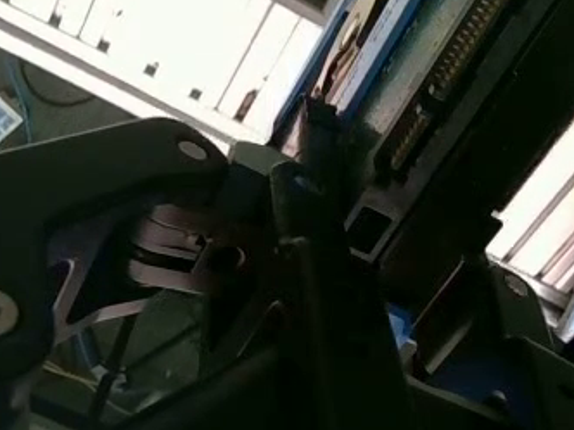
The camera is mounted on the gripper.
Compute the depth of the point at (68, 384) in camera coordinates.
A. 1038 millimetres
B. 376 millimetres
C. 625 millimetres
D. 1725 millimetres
D
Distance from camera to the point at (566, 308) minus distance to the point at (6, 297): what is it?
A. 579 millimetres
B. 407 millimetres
A
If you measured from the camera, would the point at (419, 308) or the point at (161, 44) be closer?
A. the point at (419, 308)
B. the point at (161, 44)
A
